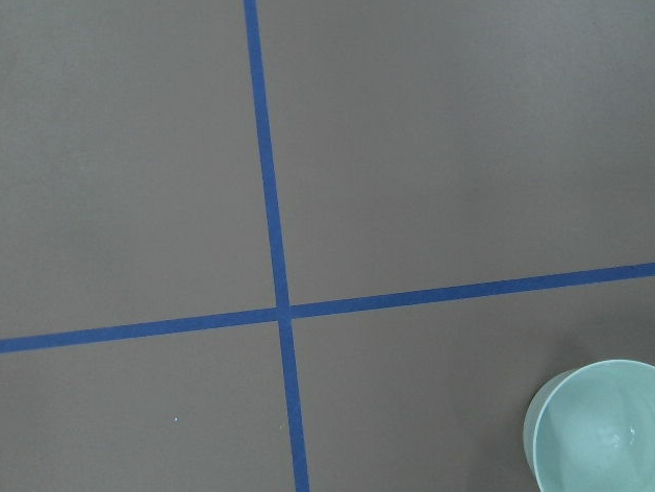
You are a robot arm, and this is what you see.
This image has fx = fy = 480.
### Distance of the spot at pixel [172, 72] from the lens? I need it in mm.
385

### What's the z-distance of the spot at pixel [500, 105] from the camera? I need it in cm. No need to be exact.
38

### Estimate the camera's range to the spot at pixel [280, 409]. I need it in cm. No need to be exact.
35

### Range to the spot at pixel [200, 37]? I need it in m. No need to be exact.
0.39

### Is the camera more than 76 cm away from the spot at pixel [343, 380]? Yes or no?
no

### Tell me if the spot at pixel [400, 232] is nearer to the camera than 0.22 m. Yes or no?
no

